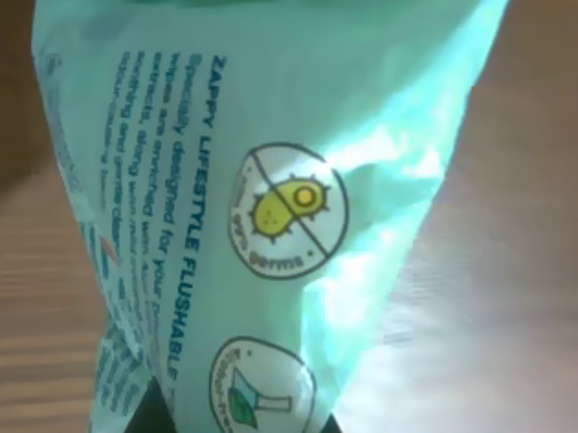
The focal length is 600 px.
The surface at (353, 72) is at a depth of 62 mm.
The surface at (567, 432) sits 307 mm from the camera.
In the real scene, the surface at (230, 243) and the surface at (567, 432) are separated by 301 mm, point to point.
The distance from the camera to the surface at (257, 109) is 62 mm.
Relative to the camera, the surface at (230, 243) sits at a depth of 61 mm.
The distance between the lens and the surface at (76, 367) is 191 mm.
